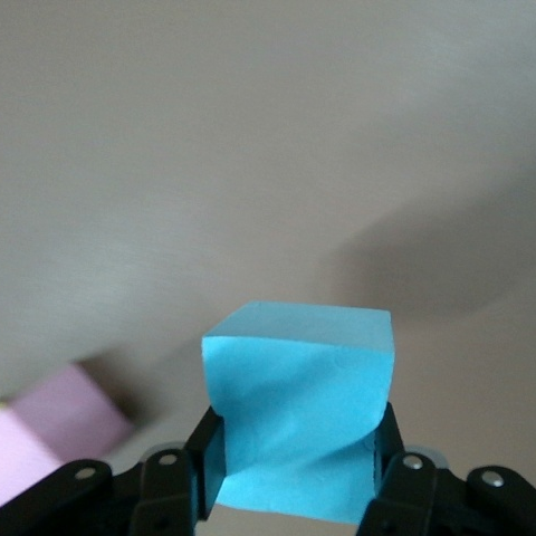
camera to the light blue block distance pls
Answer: 134 mm or so.
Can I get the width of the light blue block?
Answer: 54 mm wide.
